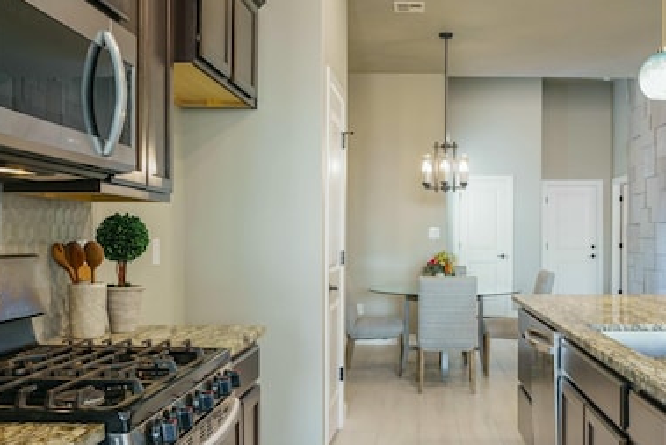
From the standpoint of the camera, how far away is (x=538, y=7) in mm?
4602

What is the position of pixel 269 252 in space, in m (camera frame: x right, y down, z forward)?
(-0.31, 0.15, 3.10)

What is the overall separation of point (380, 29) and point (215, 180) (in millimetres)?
2675

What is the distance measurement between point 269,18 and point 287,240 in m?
1.12

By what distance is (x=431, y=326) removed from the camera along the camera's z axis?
14.7ft

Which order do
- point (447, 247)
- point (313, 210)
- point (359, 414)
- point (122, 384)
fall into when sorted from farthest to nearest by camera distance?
point (447, 247) > point (359, 414) > point (313, 210) > point (122, 384)

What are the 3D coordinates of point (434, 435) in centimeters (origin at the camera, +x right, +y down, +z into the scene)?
(62, 128, 357)

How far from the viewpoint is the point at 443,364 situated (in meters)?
5.15

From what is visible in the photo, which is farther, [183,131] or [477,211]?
[477,211]

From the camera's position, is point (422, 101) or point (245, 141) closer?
point (245, 141)

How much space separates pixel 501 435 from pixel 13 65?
3168 millimetres

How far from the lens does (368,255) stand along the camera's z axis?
6.58m

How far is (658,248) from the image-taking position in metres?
6.62

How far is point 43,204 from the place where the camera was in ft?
6.71

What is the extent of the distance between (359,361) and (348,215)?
1670mm

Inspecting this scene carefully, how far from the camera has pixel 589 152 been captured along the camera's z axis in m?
7.98

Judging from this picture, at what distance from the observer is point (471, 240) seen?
7318mm

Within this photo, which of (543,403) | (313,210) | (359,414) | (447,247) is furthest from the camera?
(447,247)

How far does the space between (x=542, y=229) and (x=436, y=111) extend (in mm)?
2367

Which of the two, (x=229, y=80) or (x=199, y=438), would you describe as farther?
(x=229, y=80)

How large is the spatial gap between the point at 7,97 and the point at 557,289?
25.6ft

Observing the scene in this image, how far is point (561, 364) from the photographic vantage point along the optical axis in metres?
2.18

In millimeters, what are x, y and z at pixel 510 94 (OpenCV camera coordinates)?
(2158, -1556, 7204)
